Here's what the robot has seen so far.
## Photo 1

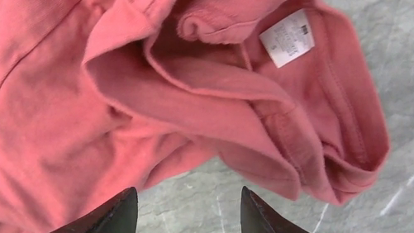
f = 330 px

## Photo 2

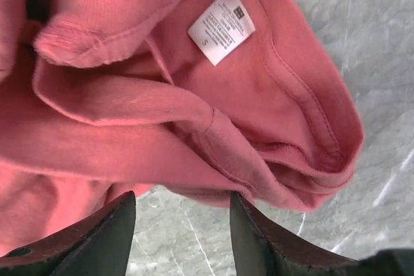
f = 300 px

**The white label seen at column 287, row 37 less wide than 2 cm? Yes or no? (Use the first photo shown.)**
No

